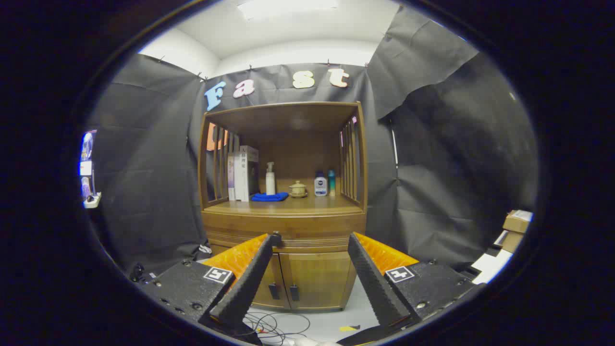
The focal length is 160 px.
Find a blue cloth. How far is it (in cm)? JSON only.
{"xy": [259, 197], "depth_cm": 63.4}
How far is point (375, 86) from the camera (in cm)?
96.8
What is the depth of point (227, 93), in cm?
113.3
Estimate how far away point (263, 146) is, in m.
0.776
